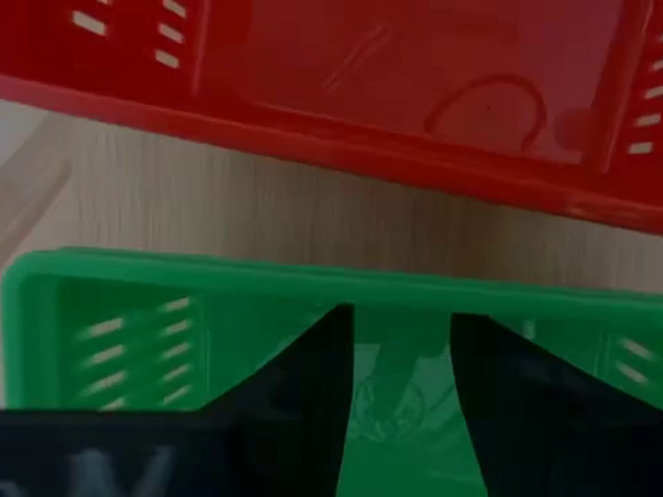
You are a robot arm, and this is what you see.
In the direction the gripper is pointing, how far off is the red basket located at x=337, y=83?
8.4 centimetres
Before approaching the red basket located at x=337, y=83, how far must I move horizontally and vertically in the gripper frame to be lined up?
2.2 centimetres left, then 5.8 centimetres up
